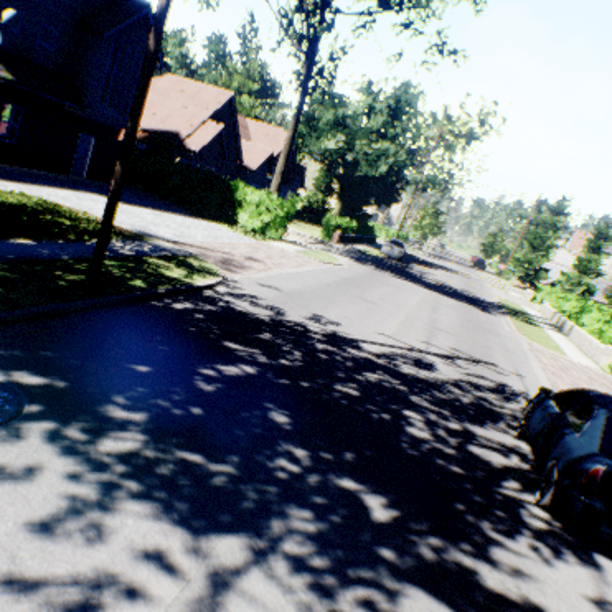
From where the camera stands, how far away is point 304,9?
96.7ft

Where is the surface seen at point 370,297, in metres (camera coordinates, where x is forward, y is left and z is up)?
(21.35, -2.38, 0.29)

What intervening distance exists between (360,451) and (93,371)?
12.5 feet

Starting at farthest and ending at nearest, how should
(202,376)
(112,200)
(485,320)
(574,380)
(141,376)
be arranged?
(485,320) > (574,380) > (112,200) > (202,376) > (141,376)

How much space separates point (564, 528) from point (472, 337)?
13.4m

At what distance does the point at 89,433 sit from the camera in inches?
209

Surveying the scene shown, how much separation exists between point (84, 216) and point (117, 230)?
1163 millimetres

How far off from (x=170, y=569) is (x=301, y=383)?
5.29 metres

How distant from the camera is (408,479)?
722cm

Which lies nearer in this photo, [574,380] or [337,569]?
[337,569]

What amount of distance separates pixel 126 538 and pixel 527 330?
27168mm

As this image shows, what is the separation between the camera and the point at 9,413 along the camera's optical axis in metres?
5.07

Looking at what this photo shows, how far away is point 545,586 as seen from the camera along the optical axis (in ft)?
19.8

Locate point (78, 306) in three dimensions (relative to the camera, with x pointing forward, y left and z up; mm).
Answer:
(8471, 3870, -7)

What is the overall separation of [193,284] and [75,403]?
718 cm

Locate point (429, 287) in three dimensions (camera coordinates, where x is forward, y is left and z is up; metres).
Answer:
(33.64, -7.26, 1.05)

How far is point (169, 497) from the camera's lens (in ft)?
15.9

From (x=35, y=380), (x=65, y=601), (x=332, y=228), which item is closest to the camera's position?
(x=65, y=601)

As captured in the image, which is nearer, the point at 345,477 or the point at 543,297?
the point at 345,477

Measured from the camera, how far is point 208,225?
25958mm

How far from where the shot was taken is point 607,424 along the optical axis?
7.84 metres

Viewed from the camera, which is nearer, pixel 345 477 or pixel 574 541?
pixel 345 477

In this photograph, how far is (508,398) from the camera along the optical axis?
1353cm
